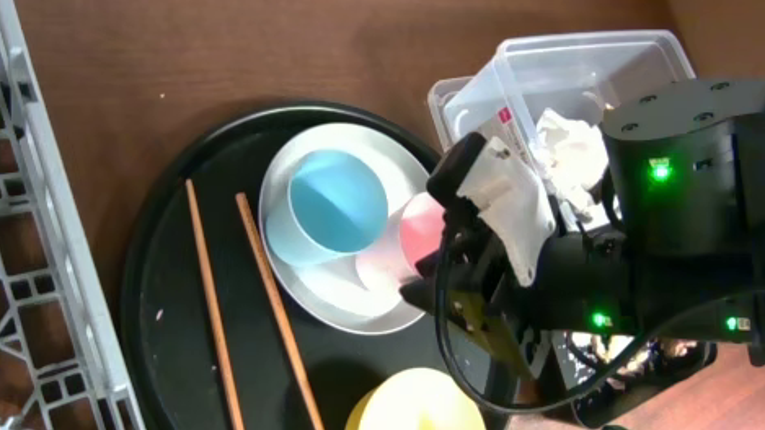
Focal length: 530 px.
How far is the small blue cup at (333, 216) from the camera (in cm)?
36.9
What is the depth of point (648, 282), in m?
0.262
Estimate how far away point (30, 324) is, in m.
0.335
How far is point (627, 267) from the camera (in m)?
0.269
